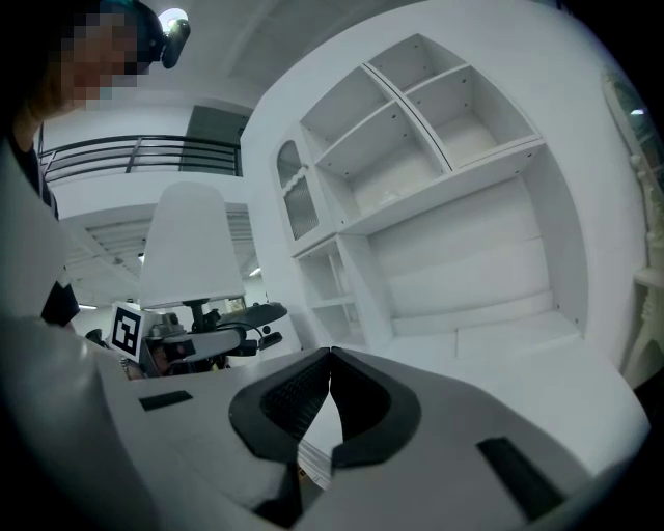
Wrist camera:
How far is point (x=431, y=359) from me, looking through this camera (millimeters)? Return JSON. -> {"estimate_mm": 423}
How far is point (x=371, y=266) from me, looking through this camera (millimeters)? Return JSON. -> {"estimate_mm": 685}
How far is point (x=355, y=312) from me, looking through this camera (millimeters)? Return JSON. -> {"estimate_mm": 870}
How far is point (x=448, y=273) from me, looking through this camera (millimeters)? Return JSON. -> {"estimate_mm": 533}
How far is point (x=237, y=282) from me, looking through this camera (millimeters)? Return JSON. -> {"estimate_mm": 208}
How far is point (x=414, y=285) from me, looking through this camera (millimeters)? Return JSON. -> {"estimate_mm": 633}
